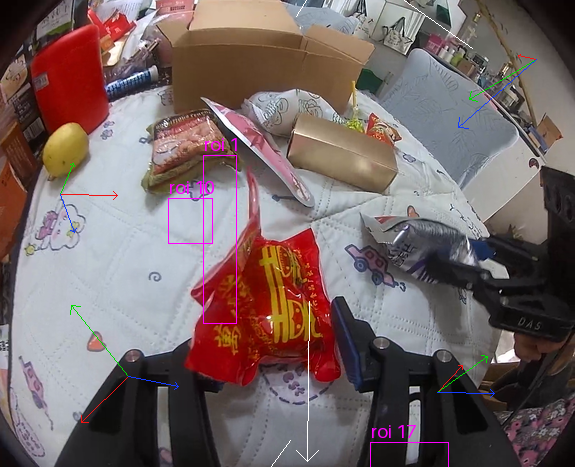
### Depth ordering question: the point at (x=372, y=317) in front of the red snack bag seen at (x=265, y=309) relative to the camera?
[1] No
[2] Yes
[1] No

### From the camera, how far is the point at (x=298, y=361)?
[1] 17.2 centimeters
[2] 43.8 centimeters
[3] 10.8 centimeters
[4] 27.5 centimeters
[3] 10.8 centimeters

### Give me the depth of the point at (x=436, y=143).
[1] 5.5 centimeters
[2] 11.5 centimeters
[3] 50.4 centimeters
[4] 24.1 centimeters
[3] 50.4 centimeters

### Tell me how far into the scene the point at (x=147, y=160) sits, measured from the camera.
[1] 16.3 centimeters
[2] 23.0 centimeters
[1] 16.3 centimeters

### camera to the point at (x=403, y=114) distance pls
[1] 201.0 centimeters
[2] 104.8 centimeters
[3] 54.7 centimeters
[3] 54.7 centimeters

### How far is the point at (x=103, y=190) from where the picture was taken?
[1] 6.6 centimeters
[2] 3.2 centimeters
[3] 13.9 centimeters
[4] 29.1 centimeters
[3] 13.9 centimeters

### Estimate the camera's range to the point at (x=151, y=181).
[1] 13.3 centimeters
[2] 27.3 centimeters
[1] 13.3 centimeters

